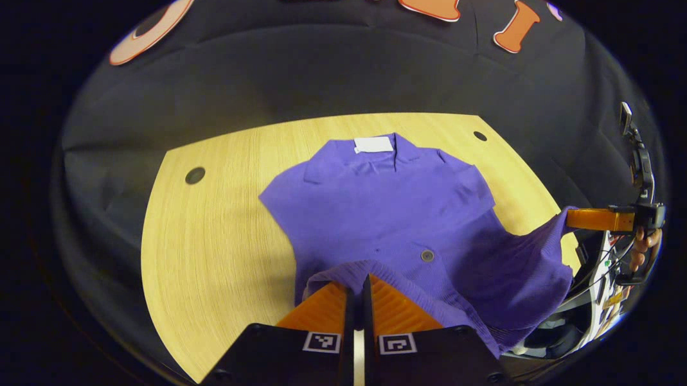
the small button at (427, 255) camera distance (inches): 13
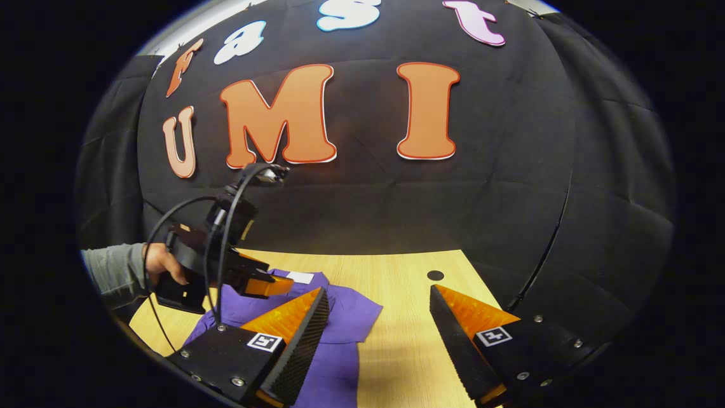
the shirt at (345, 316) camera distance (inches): 16
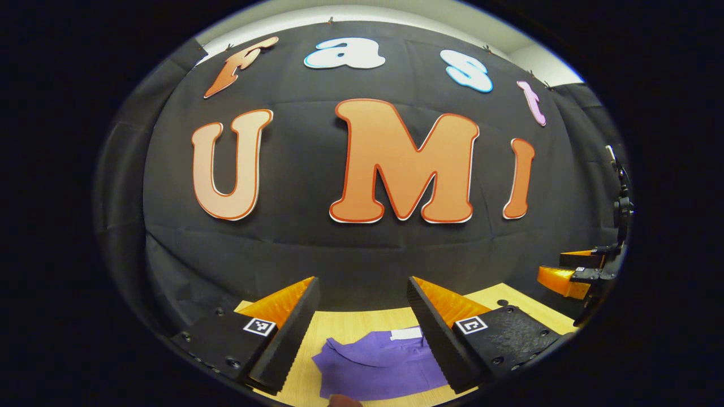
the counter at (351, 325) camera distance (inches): 18
